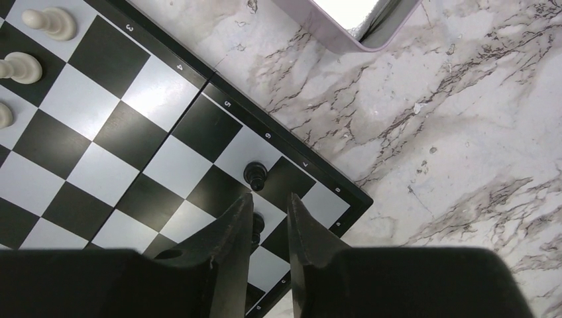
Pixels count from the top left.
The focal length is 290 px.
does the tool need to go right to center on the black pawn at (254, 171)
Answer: no
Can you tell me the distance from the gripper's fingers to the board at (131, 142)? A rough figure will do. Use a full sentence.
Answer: The board at (131, 142) is located 0.09 m from the end effector's fingertips.
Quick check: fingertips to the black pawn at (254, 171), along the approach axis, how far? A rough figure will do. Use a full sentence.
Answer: Along the tool axis, the black pawn at (254, 171) sits beyond the tool tip by 0.03 m.
